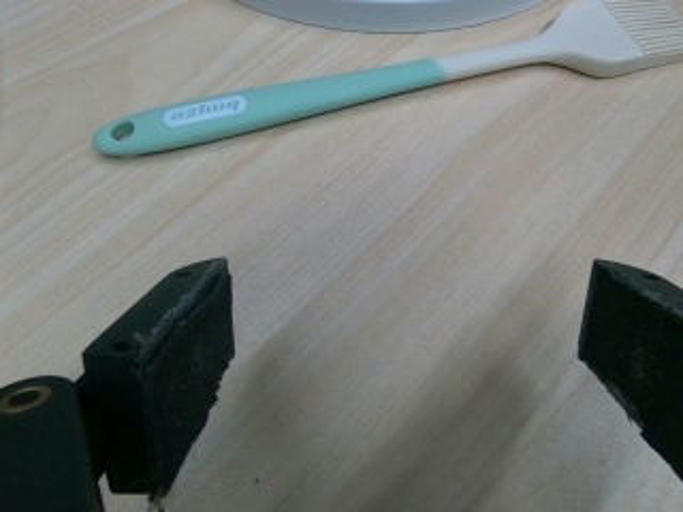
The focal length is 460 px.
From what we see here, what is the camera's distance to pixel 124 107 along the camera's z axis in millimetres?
149

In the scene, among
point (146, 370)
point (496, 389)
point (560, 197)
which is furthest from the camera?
point (560, 197)

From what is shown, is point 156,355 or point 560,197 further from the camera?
point 560,197

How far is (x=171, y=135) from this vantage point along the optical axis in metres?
0.136

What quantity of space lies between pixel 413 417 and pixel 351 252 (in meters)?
0.046

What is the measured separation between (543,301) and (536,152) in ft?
0.163

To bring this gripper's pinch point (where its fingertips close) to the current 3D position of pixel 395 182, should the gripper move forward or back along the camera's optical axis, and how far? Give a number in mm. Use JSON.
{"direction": "forward", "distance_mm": 25}

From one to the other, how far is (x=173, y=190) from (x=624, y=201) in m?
0.133

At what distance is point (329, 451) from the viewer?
10.7cm

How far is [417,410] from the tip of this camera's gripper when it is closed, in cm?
3.1

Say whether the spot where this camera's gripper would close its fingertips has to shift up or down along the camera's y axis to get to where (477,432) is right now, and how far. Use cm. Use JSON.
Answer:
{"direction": "down", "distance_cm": 3.5}

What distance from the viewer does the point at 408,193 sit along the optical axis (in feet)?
0.443

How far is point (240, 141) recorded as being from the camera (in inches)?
5.63

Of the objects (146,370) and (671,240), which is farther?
(671,240)

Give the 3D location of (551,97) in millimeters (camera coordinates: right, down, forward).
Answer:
(70, -53, 150)

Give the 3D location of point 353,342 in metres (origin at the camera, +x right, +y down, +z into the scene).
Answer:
(0.003, 0.022, 0.117)

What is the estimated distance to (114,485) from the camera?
7.0 centimetres

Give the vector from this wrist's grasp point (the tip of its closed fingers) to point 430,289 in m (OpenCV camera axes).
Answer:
(0.007, 0.002, 0.011)

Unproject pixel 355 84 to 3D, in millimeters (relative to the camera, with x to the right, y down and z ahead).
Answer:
(5, -54, 145)

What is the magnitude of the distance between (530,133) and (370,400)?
9.7cm

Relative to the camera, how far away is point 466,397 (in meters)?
0.111

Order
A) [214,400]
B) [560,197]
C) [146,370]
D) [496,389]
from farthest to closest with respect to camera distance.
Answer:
[560,197] > [496,389] > [214,400] > [146,370]

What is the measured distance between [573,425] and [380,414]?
4.6 centimetres

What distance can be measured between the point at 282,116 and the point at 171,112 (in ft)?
0.106

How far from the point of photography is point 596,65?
14.9cm

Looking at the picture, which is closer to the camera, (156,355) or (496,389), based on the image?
(156,355)

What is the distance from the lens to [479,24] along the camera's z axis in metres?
0.163
